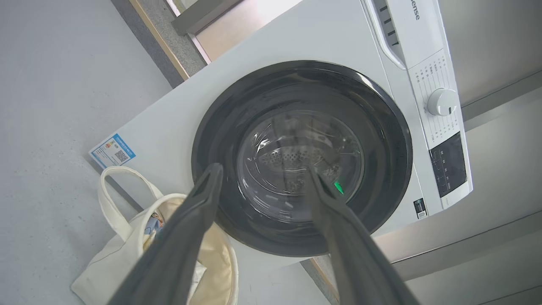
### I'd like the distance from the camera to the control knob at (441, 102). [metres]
0.395 metres.

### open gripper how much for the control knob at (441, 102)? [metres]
0.057 metres.

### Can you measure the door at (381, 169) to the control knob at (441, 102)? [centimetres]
17.4 centimetres.

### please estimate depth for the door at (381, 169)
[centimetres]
45.1 centimetres.

